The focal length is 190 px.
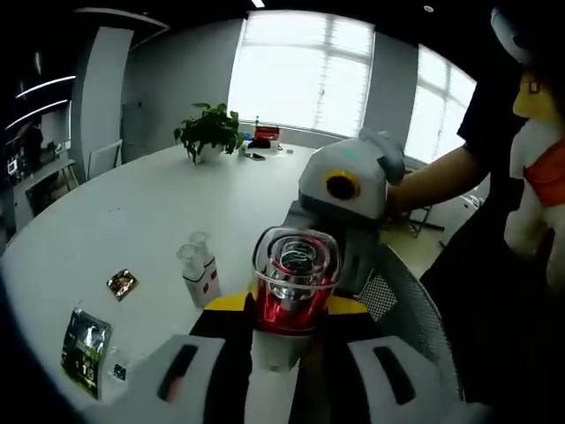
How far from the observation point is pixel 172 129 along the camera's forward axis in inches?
91.89

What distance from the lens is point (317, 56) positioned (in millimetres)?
1764

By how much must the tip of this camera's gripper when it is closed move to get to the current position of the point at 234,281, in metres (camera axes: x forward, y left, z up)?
(0.201, 0.096, -0.080)

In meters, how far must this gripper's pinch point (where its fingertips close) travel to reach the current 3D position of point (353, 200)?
0.08

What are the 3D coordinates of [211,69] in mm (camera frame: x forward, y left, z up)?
(1908, 1066, 2009)

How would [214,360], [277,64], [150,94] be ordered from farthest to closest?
1. [150,94]
2. [277,64]
3. [214,360]

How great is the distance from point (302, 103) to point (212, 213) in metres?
2.15

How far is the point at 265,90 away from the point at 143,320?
2.57 m

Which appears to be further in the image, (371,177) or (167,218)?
(167,218)

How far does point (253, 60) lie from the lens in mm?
1867

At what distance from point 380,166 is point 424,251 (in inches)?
93.36

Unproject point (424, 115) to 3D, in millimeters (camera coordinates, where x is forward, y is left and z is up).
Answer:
(1809, -1903, 1338)

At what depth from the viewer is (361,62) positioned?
169.5 centimetres

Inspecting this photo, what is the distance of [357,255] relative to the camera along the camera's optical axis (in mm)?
148

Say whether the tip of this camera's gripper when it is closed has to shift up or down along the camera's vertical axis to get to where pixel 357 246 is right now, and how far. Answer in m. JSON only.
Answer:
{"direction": "up", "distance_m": 0.021}

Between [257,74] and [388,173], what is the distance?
260.0cm

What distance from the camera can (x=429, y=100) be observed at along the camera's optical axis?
1681 mm

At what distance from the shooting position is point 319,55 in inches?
68.87

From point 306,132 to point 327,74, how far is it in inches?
34.04

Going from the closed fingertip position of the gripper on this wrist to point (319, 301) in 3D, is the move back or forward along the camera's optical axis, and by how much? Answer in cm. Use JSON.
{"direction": "back", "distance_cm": 3.8}

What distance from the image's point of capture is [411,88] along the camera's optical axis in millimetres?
1667

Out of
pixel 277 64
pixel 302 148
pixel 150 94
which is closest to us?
pixel 302 148

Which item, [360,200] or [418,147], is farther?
[418,147]

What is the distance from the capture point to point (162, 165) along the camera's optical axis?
84.5 cm

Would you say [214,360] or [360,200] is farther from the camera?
[360,200]

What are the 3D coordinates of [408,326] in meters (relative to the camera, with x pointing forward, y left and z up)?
(0.140, -0.129, -0.122)

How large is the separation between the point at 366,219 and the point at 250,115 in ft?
8.30
